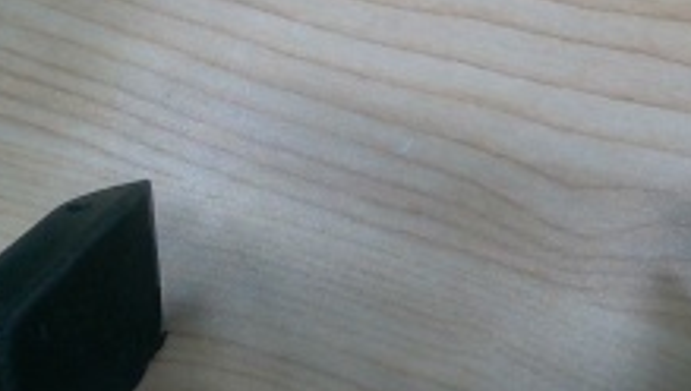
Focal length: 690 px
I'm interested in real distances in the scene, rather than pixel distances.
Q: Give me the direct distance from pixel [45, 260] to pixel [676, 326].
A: I get 84 mm.
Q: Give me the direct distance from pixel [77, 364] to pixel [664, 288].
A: I get 81 mm.
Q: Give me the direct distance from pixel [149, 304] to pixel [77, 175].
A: I get 35 mm.
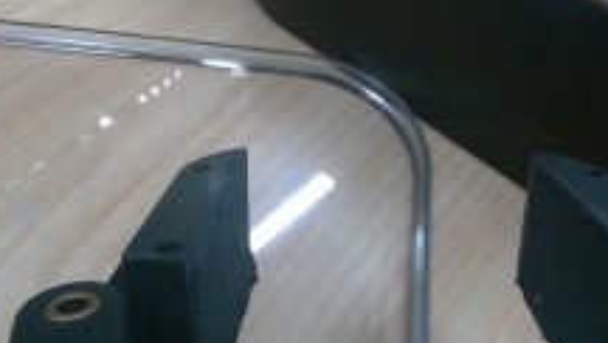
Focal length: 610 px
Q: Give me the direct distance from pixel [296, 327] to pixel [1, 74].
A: I get 122 mm.
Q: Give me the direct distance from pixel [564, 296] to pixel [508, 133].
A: I get 80 mm.
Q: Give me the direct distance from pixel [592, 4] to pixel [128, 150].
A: I get 124 mm.
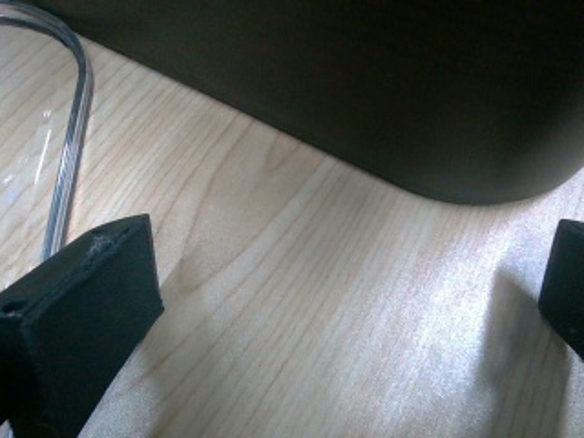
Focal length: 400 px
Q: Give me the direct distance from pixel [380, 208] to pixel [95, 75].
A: I get 98 mm.
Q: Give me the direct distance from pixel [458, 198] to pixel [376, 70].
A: I get 43 mm.
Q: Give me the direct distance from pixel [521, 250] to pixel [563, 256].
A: I get 23 mm.
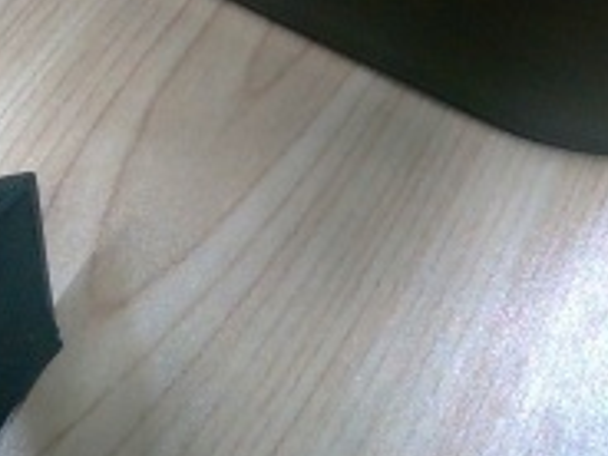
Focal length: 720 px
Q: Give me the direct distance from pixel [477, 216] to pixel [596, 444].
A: I get 33 mm.
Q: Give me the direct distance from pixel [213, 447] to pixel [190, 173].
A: I get 38 mm.
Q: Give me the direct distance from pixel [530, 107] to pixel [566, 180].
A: I get 13 mm.
